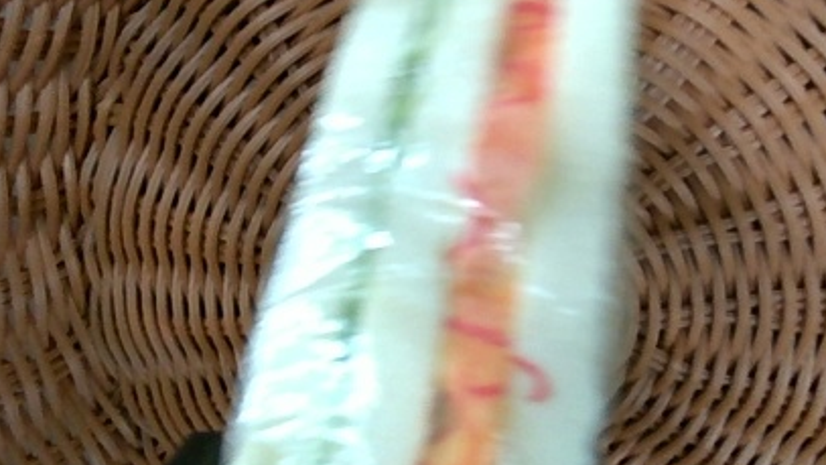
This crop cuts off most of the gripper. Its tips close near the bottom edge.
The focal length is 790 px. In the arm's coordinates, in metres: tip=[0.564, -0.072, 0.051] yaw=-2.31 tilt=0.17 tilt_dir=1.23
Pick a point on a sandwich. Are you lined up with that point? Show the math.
Sandwich: pixel (447, 321)
Going straight down, the gripper lands at: (393, 461)
Gap right in the picture ≈ 0.016 m
Gap up in the picture ≈ 0.043 m
Picture right, in the arm's axes = (cos(yaw), sin(yaw)) = (cos(-2.31), sin(-2.31)) = (-0.674, -0.739)
Picture up, in the arm's axes = (-sin(yaw), cos(yaw)) = (0.739, -0.674)
Move = gap right · picture right + gap up · picture up = 0.016 · (-0.674, -0.739) + 0.043 · (0.739, -0.674) = (0.021, -0.041) m
Goal = tip + move = (0.564, -0.072) + (0.021, -0.041) = (0.585, -0.113) m
Length of the move = √(0.021² + (-0.041)²) = 0.046 m
Lined up (within 0.02 m)? 0.046 ≥ 0.02, so no
